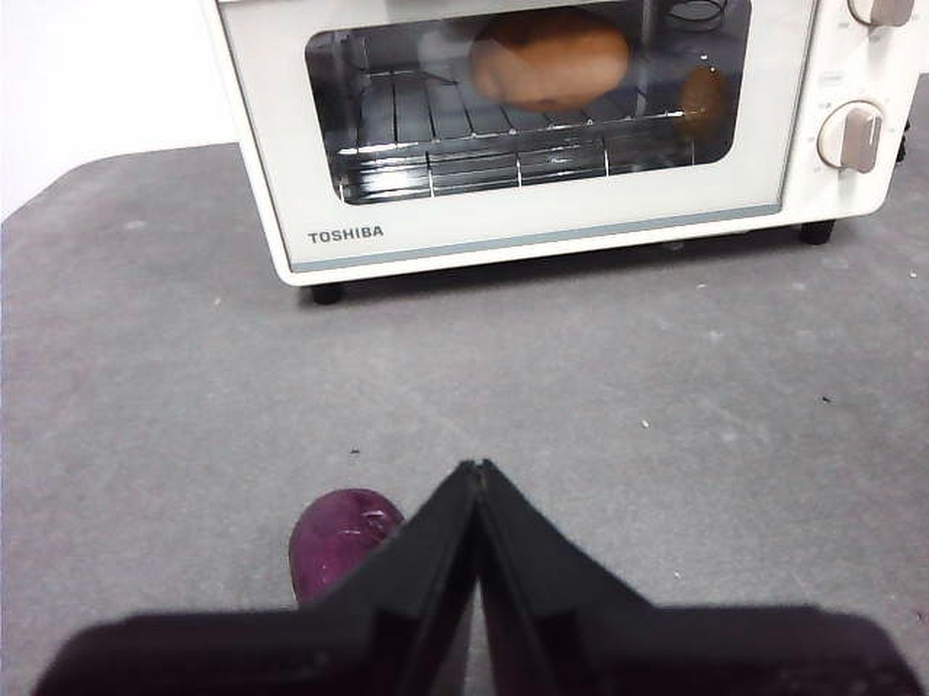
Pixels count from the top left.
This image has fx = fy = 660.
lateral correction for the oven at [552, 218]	Right
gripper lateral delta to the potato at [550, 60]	Right by 1.5 inches
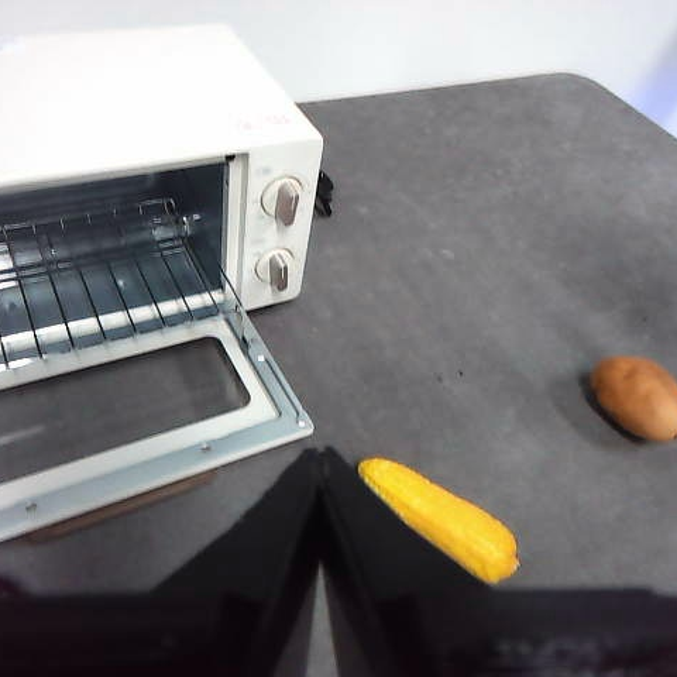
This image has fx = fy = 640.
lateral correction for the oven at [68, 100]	Left
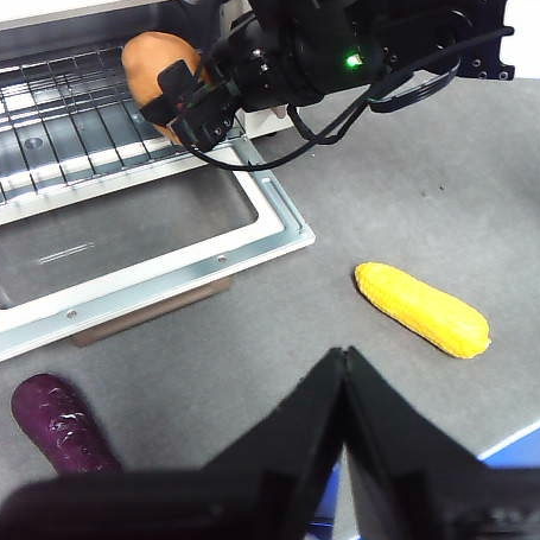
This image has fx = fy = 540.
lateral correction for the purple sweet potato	Left
